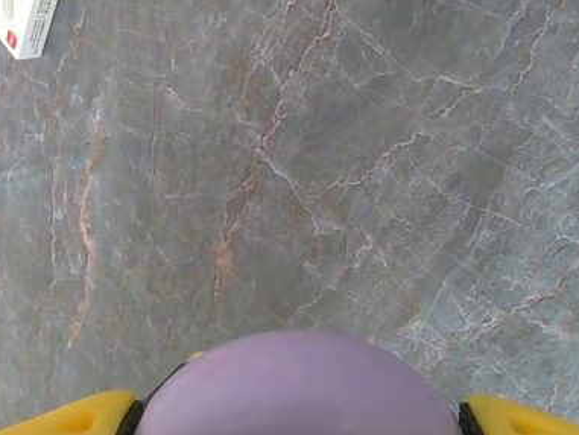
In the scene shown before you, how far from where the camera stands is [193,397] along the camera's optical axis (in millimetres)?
77

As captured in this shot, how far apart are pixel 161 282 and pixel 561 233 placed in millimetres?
210

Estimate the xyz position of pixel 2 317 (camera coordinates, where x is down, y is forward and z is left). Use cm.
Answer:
(7.7, 46.7, 22.3)

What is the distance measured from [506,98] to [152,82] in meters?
0.168

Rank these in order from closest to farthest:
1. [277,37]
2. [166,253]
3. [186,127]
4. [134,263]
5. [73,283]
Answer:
[277,37], [186,127], [166,253], [134,263], [73,283]

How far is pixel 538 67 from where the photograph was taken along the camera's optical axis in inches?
6.90

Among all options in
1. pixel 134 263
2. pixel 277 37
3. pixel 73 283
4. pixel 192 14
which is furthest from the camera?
pixel 73 283

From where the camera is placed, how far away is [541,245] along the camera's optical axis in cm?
19.1

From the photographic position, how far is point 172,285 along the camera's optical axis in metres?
0.318

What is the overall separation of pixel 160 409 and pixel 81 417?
1.2 centimetres

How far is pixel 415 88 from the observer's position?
20.1cm

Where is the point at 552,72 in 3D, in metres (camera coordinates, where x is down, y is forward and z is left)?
(-0.043, 0.173, -0.078)

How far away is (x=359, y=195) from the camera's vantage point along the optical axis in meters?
0.229

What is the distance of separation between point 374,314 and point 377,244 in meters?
0.031

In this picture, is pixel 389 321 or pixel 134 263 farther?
pixel 134 263

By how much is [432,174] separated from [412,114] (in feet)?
0.072

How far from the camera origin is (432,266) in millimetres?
218

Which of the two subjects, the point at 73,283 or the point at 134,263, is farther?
the point at 73,283

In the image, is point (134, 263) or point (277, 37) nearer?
point (277, 37)

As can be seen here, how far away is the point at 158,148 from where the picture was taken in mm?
293

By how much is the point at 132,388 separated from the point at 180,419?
1.060 feet

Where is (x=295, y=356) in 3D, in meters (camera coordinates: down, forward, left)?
(0.018, 0.079, -0.001)

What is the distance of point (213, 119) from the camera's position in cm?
26.4
